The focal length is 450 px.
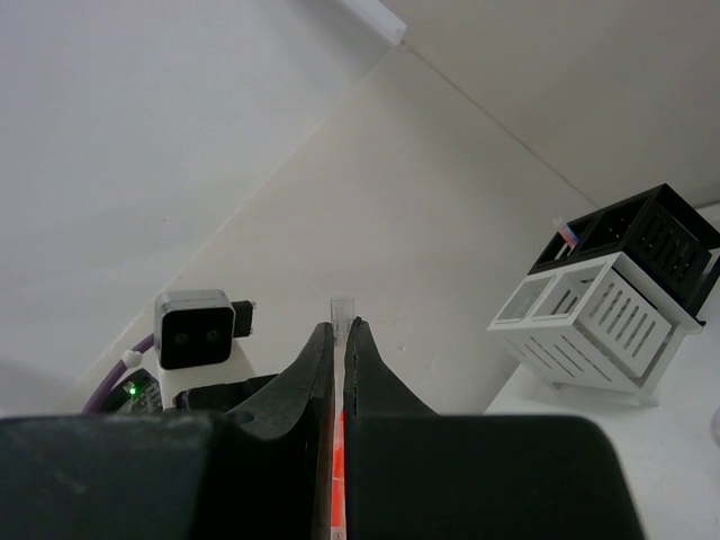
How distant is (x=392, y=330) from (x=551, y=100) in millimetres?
470

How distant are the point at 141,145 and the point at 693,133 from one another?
859 millimetres

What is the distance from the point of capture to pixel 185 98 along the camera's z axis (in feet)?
2.593

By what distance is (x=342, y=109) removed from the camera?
0.832 m

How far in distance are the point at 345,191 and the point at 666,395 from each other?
0.565 m

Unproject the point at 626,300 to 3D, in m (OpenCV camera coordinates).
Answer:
(0.287, 0.031, 0.480)

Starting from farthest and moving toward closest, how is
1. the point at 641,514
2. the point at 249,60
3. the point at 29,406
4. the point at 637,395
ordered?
the point at 249,60, the point at 29,406, the point at 637,395, the point at 641,514

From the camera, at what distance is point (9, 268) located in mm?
716

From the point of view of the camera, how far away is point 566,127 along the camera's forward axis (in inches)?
29.72

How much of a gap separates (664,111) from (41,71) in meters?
0.990

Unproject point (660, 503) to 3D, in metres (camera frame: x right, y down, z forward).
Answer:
(0.261, 0.201, 0.383)

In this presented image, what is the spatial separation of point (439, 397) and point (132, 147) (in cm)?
69.2

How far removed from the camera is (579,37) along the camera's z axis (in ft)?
1.985

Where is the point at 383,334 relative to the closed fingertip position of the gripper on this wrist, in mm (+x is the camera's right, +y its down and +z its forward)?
(42, 89, 634)

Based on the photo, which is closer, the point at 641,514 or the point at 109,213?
the point at 641,514

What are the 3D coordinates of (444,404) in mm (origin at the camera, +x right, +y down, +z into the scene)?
(145, 230, 776)

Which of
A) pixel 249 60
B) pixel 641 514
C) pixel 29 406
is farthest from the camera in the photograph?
pixel 249 60

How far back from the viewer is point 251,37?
2.695ft

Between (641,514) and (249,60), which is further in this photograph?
(249,60)

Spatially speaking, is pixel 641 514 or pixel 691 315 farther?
pixel 691 315

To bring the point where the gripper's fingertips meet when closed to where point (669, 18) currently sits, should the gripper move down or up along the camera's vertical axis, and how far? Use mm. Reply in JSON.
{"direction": "up", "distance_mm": 315}

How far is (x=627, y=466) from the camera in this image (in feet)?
1.437

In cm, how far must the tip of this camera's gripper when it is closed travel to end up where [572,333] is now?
39.2

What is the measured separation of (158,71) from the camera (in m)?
0.787

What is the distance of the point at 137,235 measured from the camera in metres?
0.755

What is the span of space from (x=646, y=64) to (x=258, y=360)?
27.97 inches

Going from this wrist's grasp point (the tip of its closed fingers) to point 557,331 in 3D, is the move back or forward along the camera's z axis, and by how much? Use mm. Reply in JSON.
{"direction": "forward", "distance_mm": 333}
